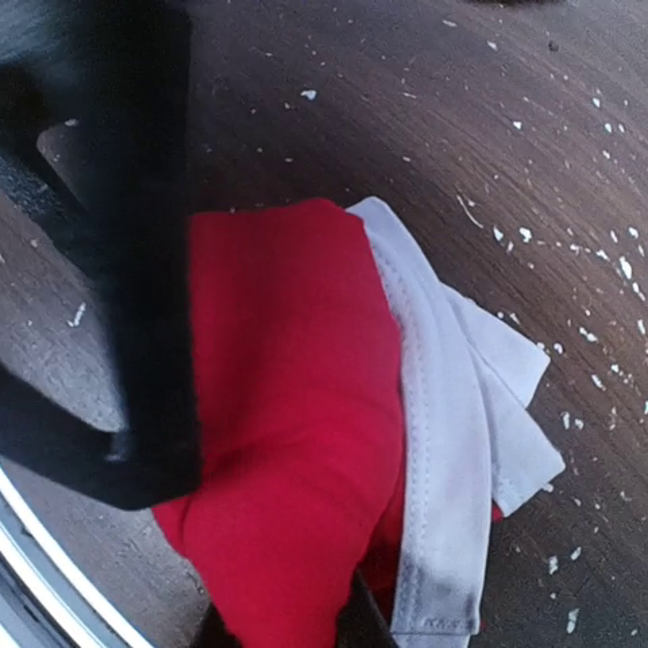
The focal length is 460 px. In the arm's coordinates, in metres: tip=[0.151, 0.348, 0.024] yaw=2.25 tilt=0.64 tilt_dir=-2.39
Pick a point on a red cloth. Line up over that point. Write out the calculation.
Red cloth: at (297, 338)
Going straight down, the gripper lands at: (294, 566)
Gap right in the picture ≈ 0.003 m
Gap up in the picture ≈ 0.047 m
Picture right, in the arm's axes = (cos(yaw), sin(yaw)) = (cos(2.25), sin(2.25)) = (-0.628, 0.778)
Picture up, in the arm's axes = (-sin(yaw), cos(yaw)) = (-0.778, -0.628)
Move = gap right * picture right + gap up * picture up = 0.003 * (-0.628, 0.778) + 0.047 * (-0.778, -0.628) = (-0.038, -0.027) m
Goal = tip + move = (0.151, 0.348) + (-0.038, -0.027) = (0.113, 0.321) m
Distance to move = sqrt((-0.038)^2 + (-0.027)^2) = 0.047 m
Lined up before the move (within 0.02 m)? 0.047 >= 0.02, so no
